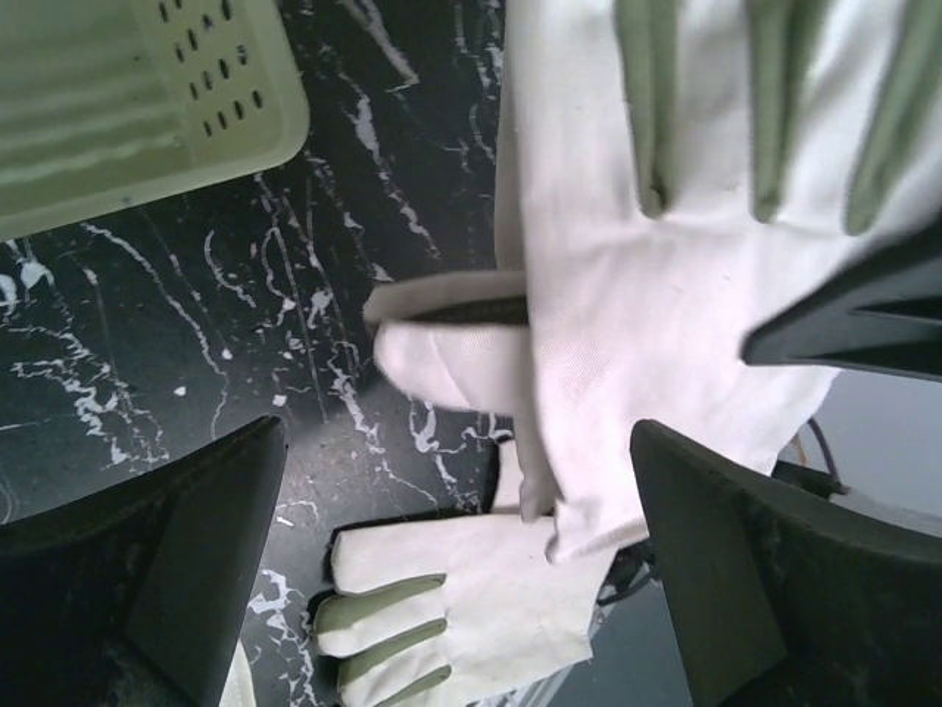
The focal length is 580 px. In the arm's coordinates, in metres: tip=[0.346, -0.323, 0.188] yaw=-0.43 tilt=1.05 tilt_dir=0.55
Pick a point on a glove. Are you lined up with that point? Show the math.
Glove: pixel (452, 611)
Spot straight below the gripper: (211, 382)
Error right in the image ~ 0.149 m
Error up in the image ~ -0.163 m
Image right, in the arm's axes = (cos(yaw), sin(yaw)) = (cos(-0.43), sin(-0.43)) = (0.909, -0.417)
Image up, in the arm's axes = (-sin(yaw), cos(yaw)) = (0.417, 0.909)
Move = error right * image right + error up * image up = 0.149 * (0.909, -0.417) + (-0.163) * (0.417, 0.909) = (0.067, -0.210) m
Target = tip + move = (0.346, -0.323) + (0.067, -0.210) = (0.413, -0.533) m
Distance to move = sqrt(0.067**2 + (-0.210)**2) = 0.220 m
Lined up (within 0.02 m)? 0.220 >= 0.02, so no
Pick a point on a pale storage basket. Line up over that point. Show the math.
Pale storage basket: pixel (136, 102)
Spot straight below the gripper: (211, 382)
Error right in the image ~ -0.031 m
Error up in the image ~ 0.119 m
Image right, in the arm's axes = (cos(yaw), sin(yaw)) = (cos(-0.43), sin(-0.43)) = (0.909, -0.417)
Image up, in the arm's axes = (-sin(yaw), cos(yaw)) = (0.417, 0.909)
Move = error right * image right + error up * image up = -0.031 * (0.909, -0.417) + 0.119 * (0.417, 0.909) = (0.021, 0.121) m
Target = tip + move = (0.346, -0.323) + (0.021, 0.121) = (0.367, -0.202) m
Distance to move = sqrt(0.021**2 + 0.121**2) = 0.123 m
Already lined up (within 0.02 m)? 0.123 >= 0.02, so no
